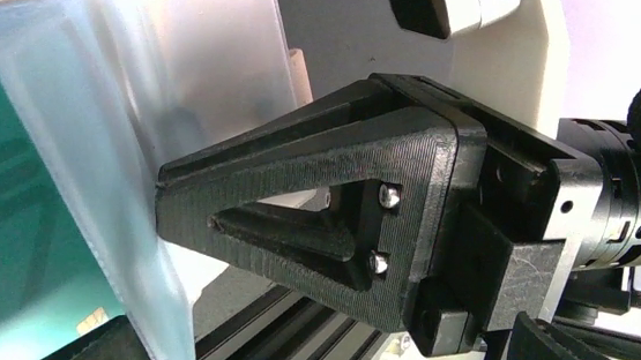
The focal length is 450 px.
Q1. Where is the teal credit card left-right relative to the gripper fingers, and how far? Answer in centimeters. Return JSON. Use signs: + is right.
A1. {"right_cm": -7.5}

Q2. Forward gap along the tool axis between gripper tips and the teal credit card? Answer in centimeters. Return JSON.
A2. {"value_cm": 1.8}

